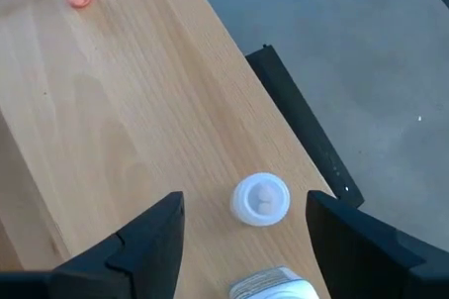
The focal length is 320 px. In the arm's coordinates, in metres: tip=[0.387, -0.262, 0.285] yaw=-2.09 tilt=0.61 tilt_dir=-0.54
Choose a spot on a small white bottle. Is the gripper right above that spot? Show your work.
Small white bottle: pixel (262, 198)
Spot straight below the gripper: (230, 220)
Offset right in the picture ≈ 0.016 m
Offset up in the picture ≈ 0.010 m
Picture right, in the arm's axes = (cos(yaw), sin(yaw)) = (cos(-2.09), sin(-2.09)) = (-0.496, -0.868)
Picture up, in the arm's axes = (-sin(yaw), cos(yaw)) = (0.868, -0.496)
Move = offset right × picture right + offset up × picture up = 0.016 × (-0.496, -0.868) + 0.010 × (0.868, -0.496) = (0.001, -0.019) m
Goal = tip + move = (0.387, -0.262) + (0.001, -0.019) = (0.388, -0.281) m
Distance to move = √(0.001² + (-0.019)²) = 0.019 m
Lined up (within 0.02 m)? 0.019 < 0.02, so yes
